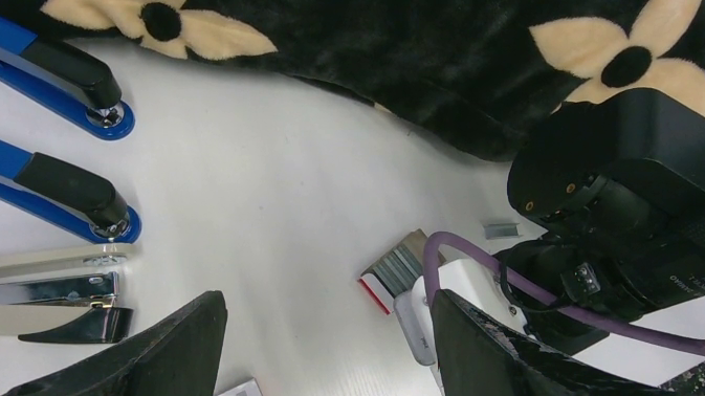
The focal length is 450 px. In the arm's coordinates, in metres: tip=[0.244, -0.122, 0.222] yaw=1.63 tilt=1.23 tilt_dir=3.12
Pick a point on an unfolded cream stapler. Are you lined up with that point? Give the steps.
Unfolded cream stapler: at (8, 297)
Going straight down, the gripper lands at: (267, 356)
Offset right in the image ≈ -0.179 m
Offset up in the image ≈ 0.036 m
Image right, in the arm's axes = (cos(yaw), sin(yaw)) = (cos(1.63), sin(1.63)) = (-0.059, 0.998)
Image up, in the arm's axes = (-sin(yaw), cos(yaw)) = (-0.998, -0.059)
Move = offset right · image right + offset up · image up = -0.179 · (-0.059, 0.998) + 0.036 · (-0.998, -0.059) = (-0.025, -0.181) m
New position = tip + move = (0.244, -0.122) + (-0.025, -0.181) = (0.219, -0.303) m
Distance to move = √((-0.025)² + (-0.181)²) = 0.183 m
Lined up (within 0.02 m)? 0.183 ≥ 0.02, so no
